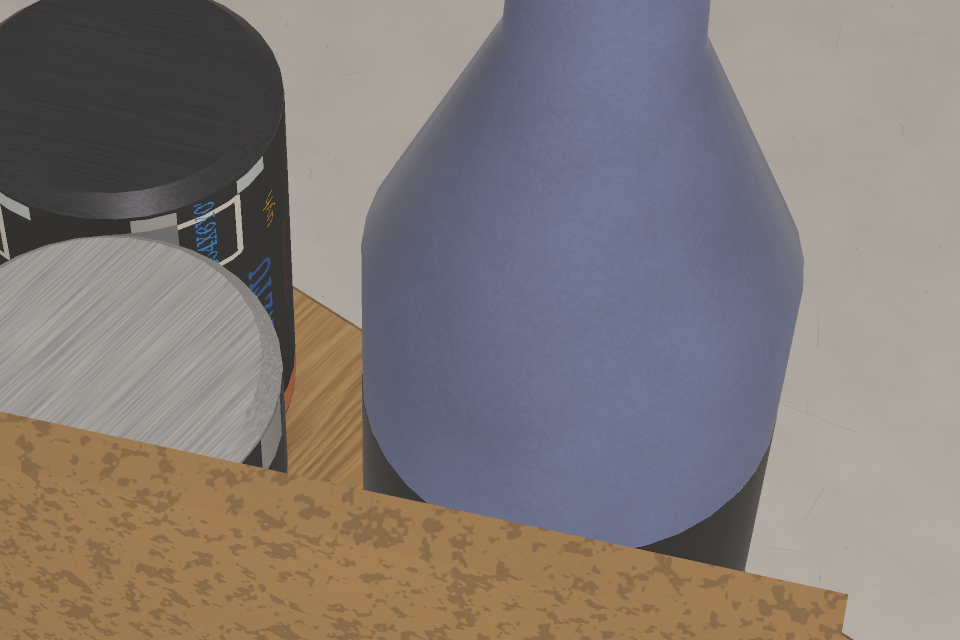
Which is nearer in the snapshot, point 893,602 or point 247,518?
point 247,518

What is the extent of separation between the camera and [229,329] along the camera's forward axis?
0.50 m

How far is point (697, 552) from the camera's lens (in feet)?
1.43

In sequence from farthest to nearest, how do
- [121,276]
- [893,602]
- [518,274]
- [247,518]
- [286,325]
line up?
[893,602]
[286,325]
[121,276]
[518,274]
[247,518]

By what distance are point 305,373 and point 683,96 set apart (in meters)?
0.28

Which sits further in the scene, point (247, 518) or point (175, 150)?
point (175, 150)

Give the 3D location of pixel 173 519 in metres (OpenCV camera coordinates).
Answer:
(-0.043, 0.028, 0.347)

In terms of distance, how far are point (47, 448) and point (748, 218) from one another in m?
0.12

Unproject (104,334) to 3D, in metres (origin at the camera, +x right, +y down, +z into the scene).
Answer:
(-0.077, 0.003, 0.502)

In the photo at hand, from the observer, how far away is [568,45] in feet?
1.19

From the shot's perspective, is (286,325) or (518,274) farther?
(286,325)

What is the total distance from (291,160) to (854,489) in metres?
0.41

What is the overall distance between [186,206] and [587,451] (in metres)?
0.16

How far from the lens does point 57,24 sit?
559 millimetres

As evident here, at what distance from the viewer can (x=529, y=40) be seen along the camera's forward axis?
1.204 feet

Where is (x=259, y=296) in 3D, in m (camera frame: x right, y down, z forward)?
(-0.052, -0.005, 0.574)

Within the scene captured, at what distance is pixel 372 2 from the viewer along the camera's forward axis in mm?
1602

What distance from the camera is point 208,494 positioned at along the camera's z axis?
0.34 meters

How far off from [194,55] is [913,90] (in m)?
1.07

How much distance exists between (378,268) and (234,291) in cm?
10.6

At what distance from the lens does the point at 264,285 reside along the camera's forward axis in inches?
22.58

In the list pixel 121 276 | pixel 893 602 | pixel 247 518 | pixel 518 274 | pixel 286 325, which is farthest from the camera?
pixel 893 602

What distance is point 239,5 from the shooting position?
159.7 cm
